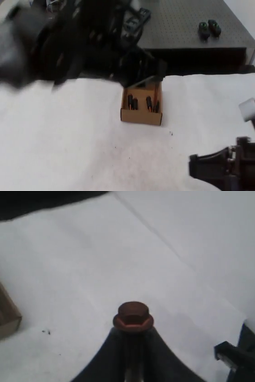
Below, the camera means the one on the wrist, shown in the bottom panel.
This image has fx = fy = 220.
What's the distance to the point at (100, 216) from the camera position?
~66.5 centimeters.
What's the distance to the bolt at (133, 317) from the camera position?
~9.8 centimeters.
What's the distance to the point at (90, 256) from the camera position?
~54.5 centimeters.
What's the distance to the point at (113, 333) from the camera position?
~10.5 centimeters.
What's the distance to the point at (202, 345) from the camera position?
~54.1 centimeters.
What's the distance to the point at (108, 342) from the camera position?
~9.8 centimeters.
